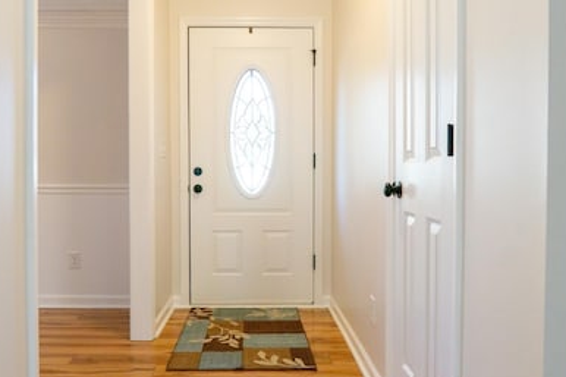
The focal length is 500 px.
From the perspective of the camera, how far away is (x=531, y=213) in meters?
1.10

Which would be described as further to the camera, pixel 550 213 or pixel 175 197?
pixel 175 197

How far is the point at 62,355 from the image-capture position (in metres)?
2.87

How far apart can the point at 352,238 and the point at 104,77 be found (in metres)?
2.23

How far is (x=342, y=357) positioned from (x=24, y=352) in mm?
1949

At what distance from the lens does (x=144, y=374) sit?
2636 mm

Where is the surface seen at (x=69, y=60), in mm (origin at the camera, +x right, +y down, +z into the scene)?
(-1639, -981, 3677)

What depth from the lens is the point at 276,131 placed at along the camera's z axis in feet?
12.7

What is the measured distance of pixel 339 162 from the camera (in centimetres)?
354

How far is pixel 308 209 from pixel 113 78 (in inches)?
71.7

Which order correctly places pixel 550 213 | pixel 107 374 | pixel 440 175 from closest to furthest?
1. pixel 550 213
2. pixel 440 175
3. pixel 107 374

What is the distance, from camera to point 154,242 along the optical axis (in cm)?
320

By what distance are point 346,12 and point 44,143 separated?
245cm

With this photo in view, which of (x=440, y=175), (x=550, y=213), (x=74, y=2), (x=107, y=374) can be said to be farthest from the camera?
(x=74, y=2)

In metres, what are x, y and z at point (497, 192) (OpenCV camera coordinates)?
(0.53, 0.01, 1.25)

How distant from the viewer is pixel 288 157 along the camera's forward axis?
12.7 feet

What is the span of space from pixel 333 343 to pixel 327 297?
844mm

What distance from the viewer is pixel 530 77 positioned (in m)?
1.09

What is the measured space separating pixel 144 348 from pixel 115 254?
1.03 meters

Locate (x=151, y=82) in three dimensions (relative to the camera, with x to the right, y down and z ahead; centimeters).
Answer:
(-84, -67, 309)

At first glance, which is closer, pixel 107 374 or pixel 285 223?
pixel 107 374

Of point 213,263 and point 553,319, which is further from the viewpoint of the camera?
point 213,263

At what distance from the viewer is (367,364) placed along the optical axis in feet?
8.70
